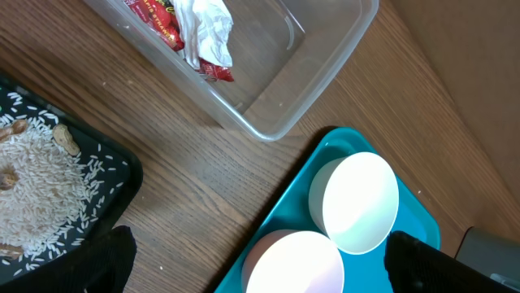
| fingertip-to-small white cup near 354,190 lateral offset | Right: 12.2 cm |
| claw tip to the teal tray near 344,142 distance | 28.0 cm |
| gap fingertips the black tray near 127,174 | 19.0 cm |
| fingertip distance (the white bowl near 293,264) | 23.4 cm |
| TCP advance needed to reach the small white cup near 354,190 | 21.3 cm |
